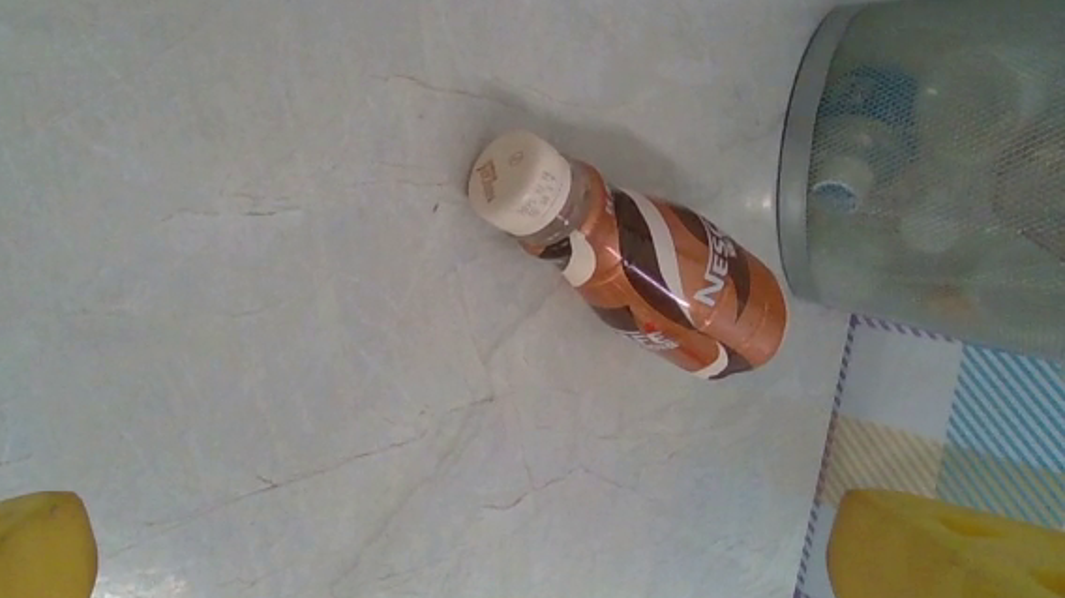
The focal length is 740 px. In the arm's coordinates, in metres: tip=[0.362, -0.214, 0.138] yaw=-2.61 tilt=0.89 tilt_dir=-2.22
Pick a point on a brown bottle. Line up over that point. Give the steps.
Brown bottle: at (666, 280)
Spot straight below the gripper: (79, 356)
Gap right in the picture ≈ 0.184 m
Gap up in the picture ≈ -0.003 m
Picture right, in the arm's axes = (cos(yaw), sin(yaw)) = (cos(-2.61), sin(-2.61)) = (-0.862, -0.507)
Picture up, in the arm's axes = (-sin(yaw), cos(yaw)) = (0.507, -0.862)
Move = gap right × picture right + gap up × picture up = 0.184 × (-0.862, -0.507) + (-0.003) × (0.507, -0.862) = (-0.160, -0.091) m
Goal = tip + move = (0.362, -0.214) + (-0.160, -0.091) = (0.202, -0.305) m
Distance to move = √((-0.160)² + (-0.091)²) = 0.184 m
Lined up before moving (within 0.02 m)? 0.184 ≥ 0.02, so no
